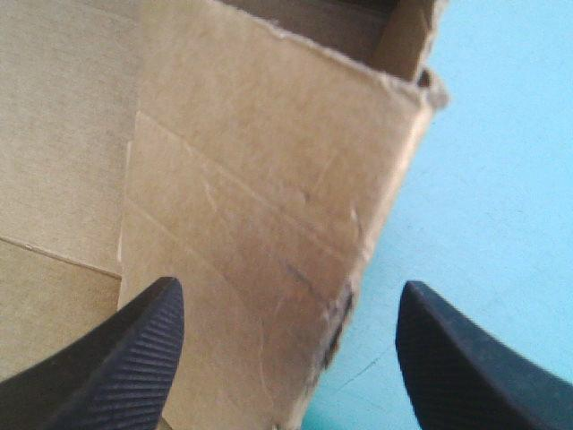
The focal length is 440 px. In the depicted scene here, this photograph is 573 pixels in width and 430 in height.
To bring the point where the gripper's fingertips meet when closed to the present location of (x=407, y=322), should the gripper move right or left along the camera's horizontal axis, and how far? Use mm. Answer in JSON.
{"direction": "right", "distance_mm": 29}

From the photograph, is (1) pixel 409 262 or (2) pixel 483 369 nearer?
(2) pixel 483 369

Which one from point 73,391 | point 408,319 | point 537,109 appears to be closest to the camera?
point 73,391

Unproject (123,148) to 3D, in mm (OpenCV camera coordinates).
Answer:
(-97, -27, 265)

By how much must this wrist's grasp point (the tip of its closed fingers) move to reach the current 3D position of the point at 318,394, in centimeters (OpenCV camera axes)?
(1.8, 8.6, 14.0)

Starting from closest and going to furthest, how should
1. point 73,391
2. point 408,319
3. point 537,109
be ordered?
point 73,391
point 408,319
point 537,109

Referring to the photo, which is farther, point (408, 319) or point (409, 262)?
point (409, 262)

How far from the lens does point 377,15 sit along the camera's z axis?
25.8 cm

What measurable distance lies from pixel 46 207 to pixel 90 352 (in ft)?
0.715

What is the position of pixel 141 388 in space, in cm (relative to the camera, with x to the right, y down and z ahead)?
(-3.0, 4.0, 9.2)

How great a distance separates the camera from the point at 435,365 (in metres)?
0.096

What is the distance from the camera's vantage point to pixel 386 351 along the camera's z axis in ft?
0.851

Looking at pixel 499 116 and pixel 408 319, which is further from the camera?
pixel 499 116

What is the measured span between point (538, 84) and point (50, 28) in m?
0.288

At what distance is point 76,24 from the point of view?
0.266m

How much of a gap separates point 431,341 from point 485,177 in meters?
0.184

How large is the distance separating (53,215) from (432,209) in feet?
0.740

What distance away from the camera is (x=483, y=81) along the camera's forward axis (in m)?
0.257

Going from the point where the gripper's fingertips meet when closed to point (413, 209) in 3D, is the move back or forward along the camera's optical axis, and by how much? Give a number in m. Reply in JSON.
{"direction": "forward", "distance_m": 0.137}

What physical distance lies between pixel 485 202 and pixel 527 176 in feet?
0.092

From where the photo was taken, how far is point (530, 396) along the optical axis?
0.229 ft

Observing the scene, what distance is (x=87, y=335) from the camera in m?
0.088

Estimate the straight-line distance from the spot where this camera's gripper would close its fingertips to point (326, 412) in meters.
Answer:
0.170

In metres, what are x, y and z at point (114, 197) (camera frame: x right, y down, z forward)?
(-0.103, 0.002, 0.266)

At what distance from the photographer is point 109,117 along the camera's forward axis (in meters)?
0.265

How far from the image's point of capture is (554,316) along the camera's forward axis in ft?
0.834

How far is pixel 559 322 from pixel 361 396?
0.120 meters
